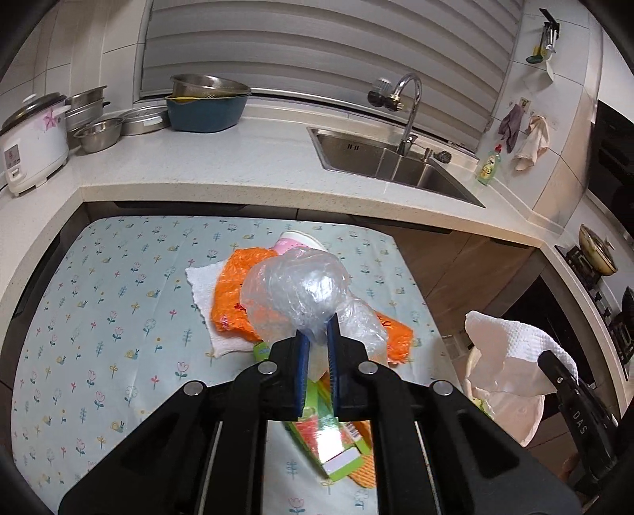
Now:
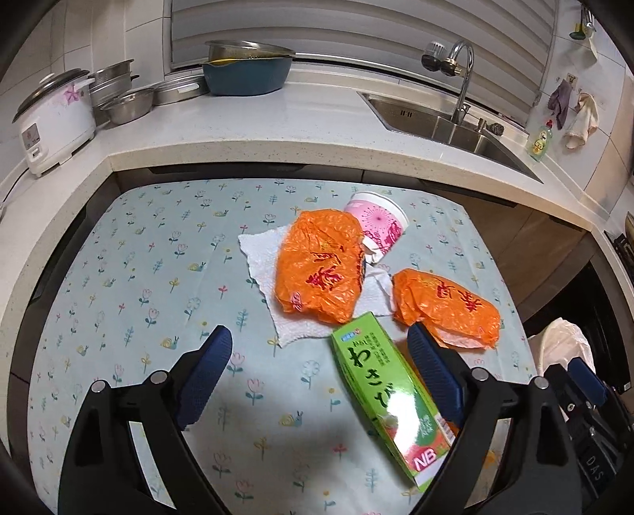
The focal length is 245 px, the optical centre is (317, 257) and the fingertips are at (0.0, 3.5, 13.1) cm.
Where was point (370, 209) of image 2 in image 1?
[293, 246]
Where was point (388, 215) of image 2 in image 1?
[309, 251]
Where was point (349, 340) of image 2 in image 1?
[265, 353]
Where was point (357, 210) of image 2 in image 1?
[282, 247]
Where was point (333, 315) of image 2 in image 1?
[253, 334]
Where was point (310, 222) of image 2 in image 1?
[241, 259]
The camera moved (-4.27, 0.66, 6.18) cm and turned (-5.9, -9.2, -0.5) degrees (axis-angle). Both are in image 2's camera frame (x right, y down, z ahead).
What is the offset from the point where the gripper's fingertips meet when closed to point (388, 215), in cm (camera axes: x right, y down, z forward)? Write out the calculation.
In image 1: (309, 251)
Lens distortion: too large to triangulate
Depth ≈ 29.6 cm
Right of the camera ≈ 8.9 cm
Down from the camera ≈ -5.3 cm
From the fingertips = (right, down, depth) − fingertips = (8.9, -5.3, 29.6) − (0.0, 3.5, 13.1) = (8.9, -8.8, 16.5) cm
Would the fingertips close on that exact spot? no
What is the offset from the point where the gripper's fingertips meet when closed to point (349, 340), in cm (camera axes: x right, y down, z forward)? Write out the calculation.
In image 1: (265, 353)
Lens distortion: too large to triangulate
Depth ≈ 19.7 cm
Right of the camera ≈ 2.7 cm
Down from the camera ≈ 7.0 cm
From the fingertips = (right, down, depth) − fingertips = (2.7, 7.0, 19.7) − (0.0, 3.5, 13.1) = (2.7, 3.5, 6.6) cm
Would the fingertips close on that exact spot? no
